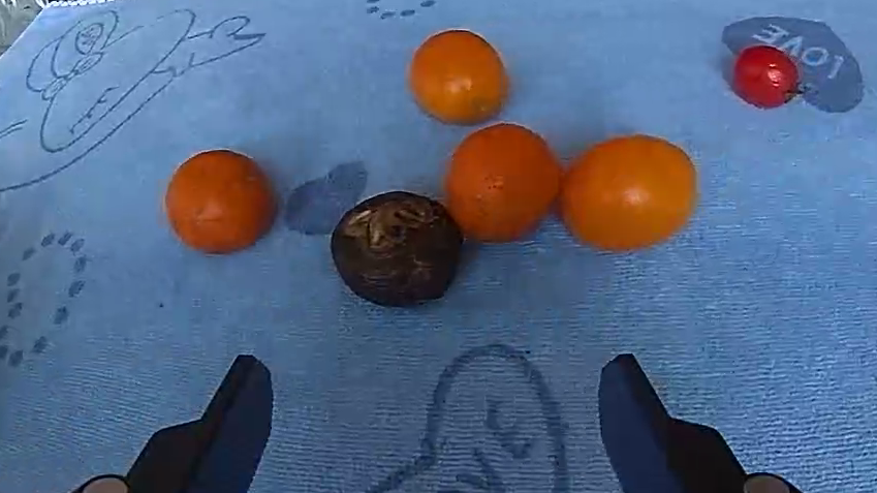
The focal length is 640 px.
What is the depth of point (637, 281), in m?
0.190
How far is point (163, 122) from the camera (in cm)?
28.7
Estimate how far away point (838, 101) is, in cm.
22.2
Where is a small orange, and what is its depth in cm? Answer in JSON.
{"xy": [502, 171], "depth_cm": 18.8}
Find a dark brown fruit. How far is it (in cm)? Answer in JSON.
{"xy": [394, 245], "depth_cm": 19.2}
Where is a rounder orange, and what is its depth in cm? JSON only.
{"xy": [221, 204], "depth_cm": 21.1}
